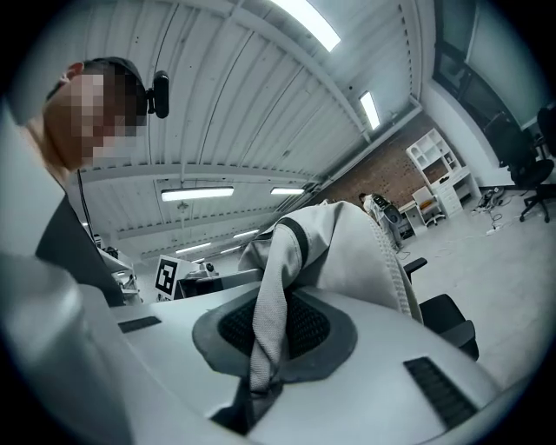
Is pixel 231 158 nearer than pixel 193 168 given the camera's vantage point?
No

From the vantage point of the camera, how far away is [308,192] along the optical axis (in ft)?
15.100

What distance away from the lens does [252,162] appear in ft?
8.220

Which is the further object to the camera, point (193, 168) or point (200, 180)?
point (200, 180)

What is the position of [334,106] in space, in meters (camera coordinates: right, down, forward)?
(0.983, -2.015, 1.855)

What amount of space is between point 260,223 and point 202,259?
314.7 centimetres

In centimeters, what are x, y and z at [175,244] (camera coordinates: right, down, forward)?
(-390.0, 99.6, 411.9)

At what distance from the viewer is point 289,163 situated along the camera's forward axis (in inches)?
120.86

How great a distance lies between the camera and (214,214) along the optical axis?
365.3 centimetres

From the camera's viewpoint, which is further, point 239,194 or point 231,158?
point 239,194

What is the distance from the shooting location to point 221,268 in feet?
17.931

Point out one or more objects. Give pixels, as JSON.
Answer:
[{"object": "bag", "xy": [269, 322]}]

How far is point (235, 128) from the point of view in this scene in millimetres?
1643

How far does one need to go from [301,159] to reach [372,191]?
2.445 metres

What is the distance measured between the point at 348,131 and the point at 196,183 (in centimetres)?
362.5

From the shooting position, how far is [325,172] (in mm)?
4323

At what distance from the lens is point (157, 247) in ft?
11.961

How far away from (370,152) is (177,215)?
569.3cm
